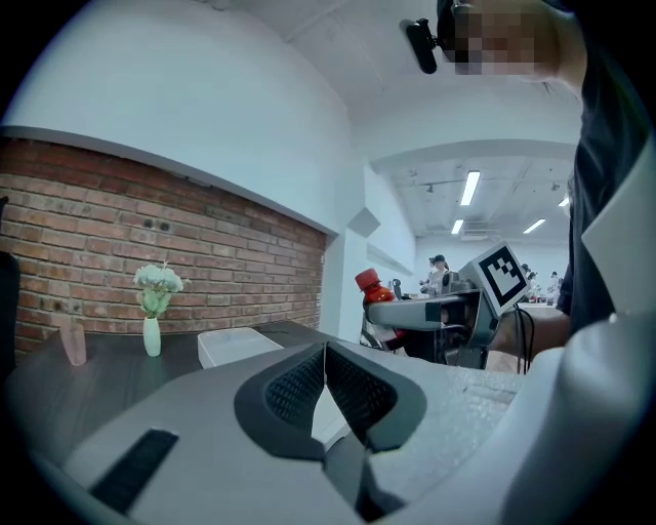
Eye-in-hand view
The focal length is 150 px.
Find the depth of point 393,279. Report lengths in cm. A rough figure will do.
Estimated at 328 cm.
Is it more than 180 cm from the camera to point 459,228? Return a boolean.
true
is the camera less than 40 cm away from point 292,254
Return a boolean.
false
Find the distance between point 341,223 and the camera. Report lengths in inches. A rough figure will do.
Around 49 in.
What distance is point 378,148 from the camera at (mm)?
1233 mm.
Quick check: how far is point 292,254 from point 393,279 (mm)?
Around 2850 mm, point to point.
